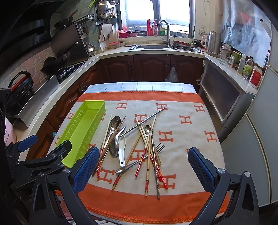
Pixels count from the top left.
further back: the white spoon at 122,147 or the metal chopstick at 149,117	the metal chopstick
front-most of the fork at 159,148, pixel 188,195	pixel 188,195
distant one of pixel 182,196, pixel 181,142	pixel 181,142
